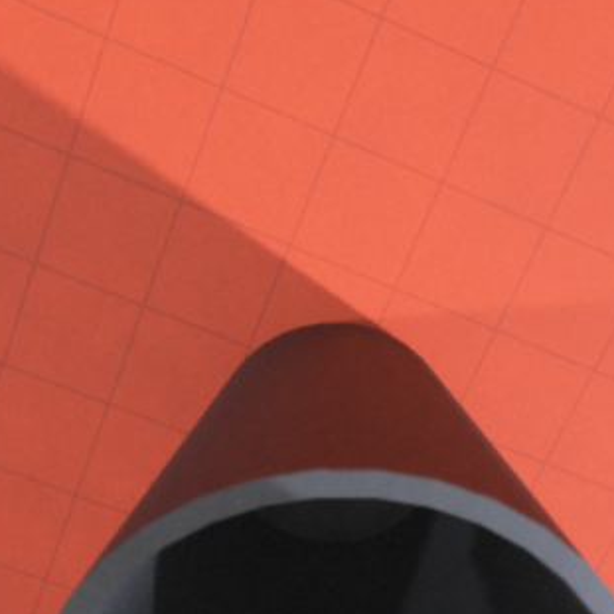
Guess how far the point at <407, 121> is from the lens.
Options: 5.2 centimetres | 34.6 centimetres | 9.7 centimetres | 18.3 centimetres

18.3 centimetres

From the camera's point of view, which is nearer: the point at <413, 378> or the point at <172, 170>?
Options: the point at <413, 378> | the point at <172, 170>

the point at <413, 378>

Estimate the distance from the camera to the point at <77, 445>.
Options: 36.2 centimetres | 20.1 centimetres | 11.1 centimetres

20.1 centimetres

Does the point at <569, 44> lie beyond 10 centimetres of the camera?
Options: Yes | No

Yes

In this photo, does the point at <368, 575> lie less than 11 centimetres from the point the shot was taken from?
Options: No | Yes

No

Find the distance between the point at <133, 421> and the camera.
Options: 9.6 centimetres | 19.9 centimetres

19.9 centimetres

